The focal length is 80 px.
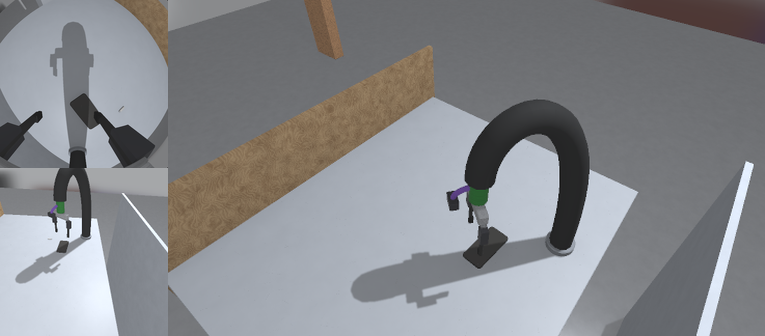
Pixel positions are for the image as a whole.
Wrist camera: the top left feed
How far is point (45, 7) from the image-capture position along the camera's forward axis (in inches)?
10.44

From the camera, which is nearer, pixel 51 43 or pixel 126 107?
pixel 51 43

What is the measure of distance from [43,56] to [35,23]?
0.227 meters

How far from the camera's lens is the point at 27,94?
0.264 m

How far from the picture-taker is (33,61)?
10.48 inches

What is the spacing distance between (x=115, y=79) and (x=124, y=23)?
34.3 cm

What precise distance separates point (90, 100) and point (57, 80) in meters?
0.144

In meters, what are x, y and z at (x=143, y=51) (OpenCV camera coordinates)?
(0.341, -0.179, 0.322)

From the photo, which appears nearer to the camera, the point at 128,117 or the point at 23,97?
the point at 23,97

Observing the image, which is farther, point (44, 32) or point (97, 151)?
point (97, 151)

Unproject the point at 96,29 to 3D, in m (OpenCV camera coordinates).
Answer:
(0.063, -0.249, 0.294)

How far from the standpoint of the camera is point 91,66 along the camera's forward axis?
0.291m

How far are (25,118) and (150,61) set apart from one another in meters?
0.721

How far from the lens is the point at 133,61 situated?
12.30 inches

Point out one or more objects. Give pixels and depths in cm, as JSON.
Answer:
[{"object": "phone", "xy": [85, 110], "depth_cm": 28.0}, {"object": "plug", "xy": [121, 109], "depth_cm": 29.9}]

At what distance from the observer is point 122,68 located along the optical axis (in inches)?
12.00

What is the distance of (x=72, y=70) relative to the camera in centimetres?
28.3

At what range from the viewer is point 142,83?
1.044 feet
